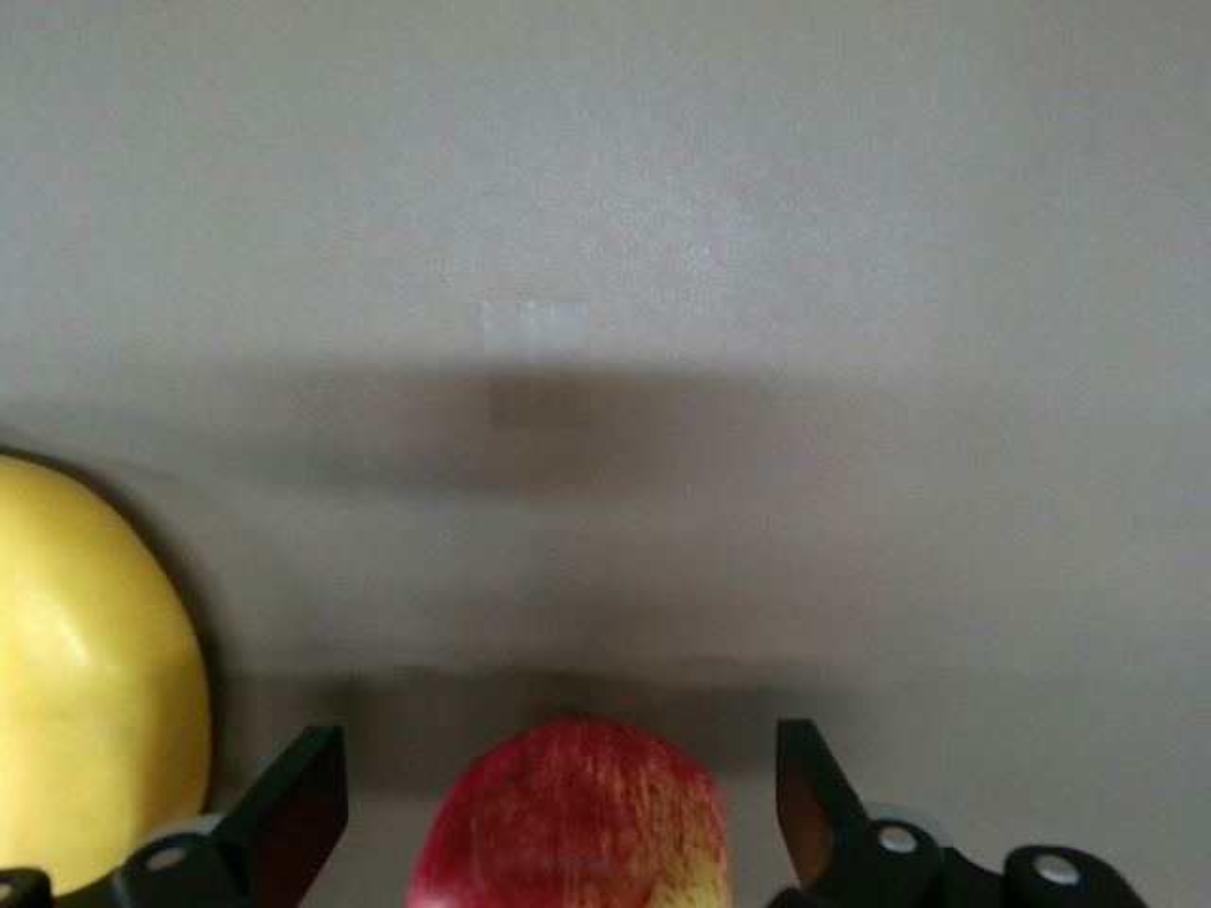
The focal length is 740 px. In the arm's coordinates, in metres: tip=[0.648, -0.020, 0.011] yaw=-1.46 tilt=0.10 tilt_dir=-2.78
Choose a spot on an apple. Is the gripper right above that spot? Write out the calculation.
Apple: at (581, 812)
Going straight down, the gripper lands at: (565, 739)
Offset right in the image ≈ 0.003 m
Offset up in the image ≈ -0.006 m
Image right, in the arm's axes = (cos(yaw), sin(yaw)) = (cos(-1.46), sin(-1.46)) = (0.111, -0.994)
Image up, in the arm's axes = (-sin(yaw), cos(yaw)) = (0.994, 0.111)
Move = offset right * image right + offset up * image up = 0.003 * (0.111, -0.994) + (-0.006) * (0.994, 0.111) = (-0.006, -0.004) m
New position = tip + move = (0.648, -0.020) + (-0.006, -0.004) = (0.642, -0.024) m
Length of the move = sqrt((-0.006)^2 + (-0.004)^2) = 0.007 m
Lined up (within 0.02 m)? 0.007 < 0.02, so yes
